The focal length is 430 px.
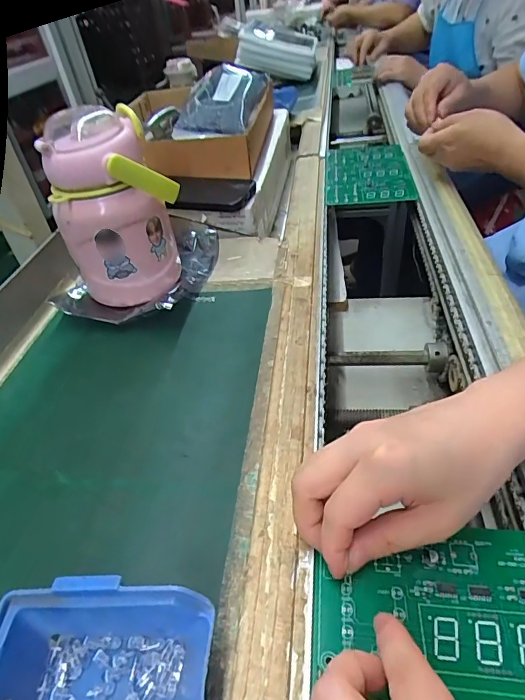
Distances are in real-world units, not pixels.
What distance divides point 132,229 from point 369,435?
0.929ft

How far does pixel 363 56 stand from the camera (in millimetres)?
1196

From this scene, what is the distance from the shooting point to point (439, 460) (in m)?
0.21

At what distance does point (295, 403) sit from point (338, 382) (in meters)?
0.18

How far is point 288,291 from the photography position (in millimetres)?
426

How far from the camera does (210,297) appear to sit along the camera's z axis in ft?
1.44

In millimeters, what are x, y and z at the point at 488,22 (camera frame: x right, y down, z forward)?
(451, -655, 860)

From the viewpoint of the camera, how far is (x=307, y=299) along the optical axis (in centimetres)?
41.8

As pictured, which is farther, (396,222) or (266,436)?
(396,222)

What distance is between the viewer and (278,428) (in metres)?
0.31

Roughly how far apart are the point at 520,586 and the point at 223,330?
0.935 ft

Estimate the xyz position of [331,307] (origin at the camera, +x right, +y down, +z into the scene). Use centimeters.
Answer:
(9.3, -5.7, 57.8)

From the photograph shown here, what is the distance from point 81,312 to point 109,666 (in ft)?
0.98

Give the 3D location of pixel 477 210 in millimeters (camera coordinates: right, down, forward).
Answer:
(573, -373, 1146)

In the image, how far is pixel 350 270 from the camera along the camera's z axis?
1586 millimetres

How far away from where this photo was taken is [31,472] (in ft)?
0.99

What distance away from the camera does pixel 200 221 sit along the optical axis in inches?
20.35

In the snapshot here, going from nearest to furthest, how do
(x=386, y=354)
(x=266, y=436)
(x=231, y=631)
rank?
(x=231, y=631), (x=266, y=436), (x=386, y=354)

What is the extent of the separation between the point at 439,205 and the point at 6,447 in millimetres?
524

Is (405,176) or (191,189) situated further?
(405,176)

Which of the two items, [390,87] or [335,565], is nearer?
[335,565]

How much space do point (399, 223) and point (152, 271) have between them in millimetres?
698

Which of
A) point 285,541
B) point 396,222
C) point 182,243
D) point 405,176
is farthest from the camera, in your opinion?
point 396,222
